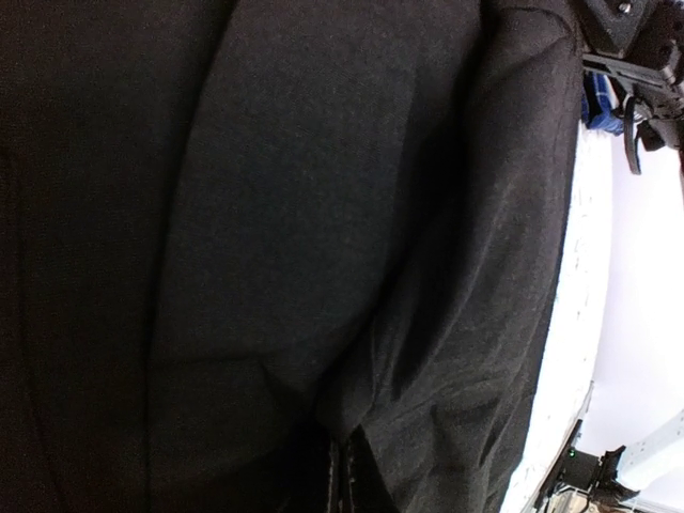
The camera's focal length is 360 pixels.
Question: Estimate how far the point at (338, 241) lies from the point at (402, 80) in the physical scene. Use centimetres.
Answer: 4.2

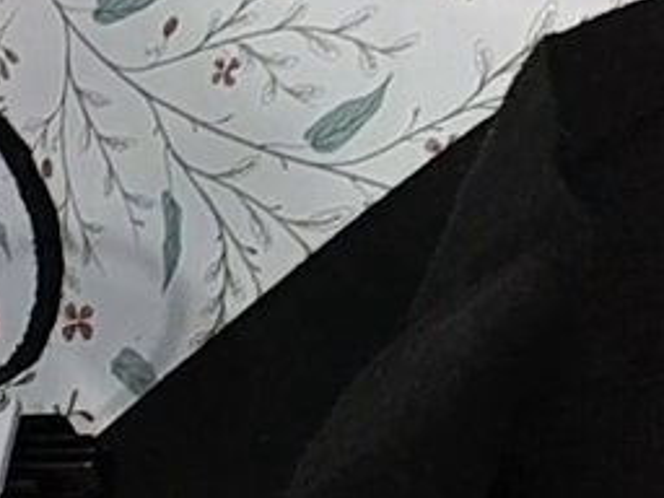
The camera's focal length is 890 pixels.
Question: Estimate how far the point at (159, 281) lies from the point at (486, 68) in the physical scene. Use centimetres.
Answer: 13.0

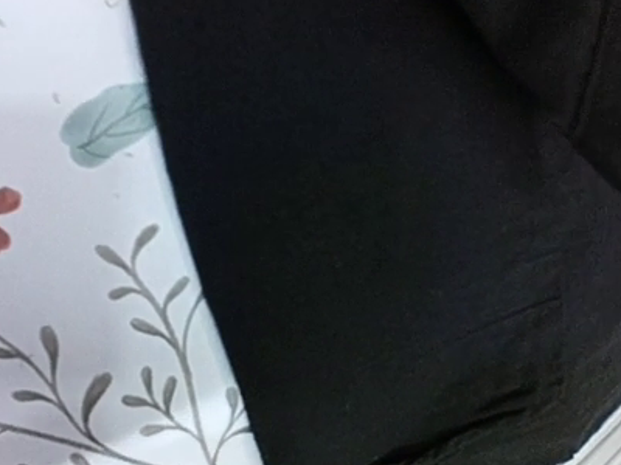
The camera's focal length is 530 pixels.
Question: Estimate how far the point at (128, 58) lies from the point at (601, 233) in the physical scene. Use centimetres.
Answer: 15.4

